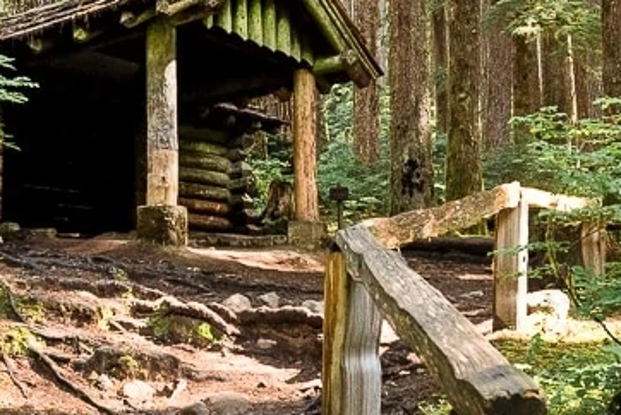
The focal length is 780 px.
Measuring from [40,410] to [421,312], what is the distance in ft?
11.8

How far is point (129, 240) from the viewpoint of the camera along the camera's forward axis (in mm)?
10426

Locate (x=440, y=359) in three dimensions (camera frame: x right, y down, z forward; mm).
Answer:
(372, 441, 2271)

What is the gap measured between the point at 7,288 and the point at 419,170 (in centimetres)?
819

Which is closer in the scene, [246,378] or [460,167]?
[246,378]

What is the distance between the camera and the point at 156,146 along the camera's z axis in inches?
409

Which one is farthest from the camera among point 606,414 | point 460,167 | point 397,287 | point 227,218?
point 227,218

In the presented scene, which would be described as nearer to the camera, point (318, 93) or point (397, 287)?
point (397, 287)

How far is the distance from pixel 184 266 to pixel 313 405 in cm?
391

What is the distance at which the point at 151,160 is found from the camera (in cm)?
1033

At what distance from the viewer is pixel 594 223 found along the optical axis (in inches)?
213

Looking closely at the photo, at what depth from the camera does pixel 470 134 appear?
12811 millimetres

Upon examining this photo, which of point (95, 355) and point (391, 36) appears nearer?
point (95, 355)

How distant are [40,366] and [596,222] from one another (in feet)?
13.5

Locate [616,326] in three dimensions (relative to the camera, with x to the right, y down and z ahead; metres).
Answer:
(2.69, 1.06, 7.02)

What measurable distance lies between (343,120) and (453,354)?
2917 centimetres

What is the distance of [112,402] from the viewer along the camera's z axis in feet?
18.9

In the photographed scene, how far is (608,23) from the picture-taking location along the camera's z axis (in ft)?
28.1

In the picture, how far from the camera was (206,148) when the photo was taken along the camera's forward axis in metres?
15.1

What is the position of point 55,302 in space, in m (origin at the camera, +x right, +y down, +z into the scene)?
(-2.31, 0.86, 6.94)

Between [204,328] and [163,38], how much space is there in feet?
15.6

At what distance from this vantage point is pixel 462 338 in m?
2.38

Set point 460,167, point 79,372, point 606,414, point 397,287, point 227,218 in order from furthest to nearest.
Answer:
point 227,218 → point 460,167 → point 79,372 → point 606,414 → point 397,287
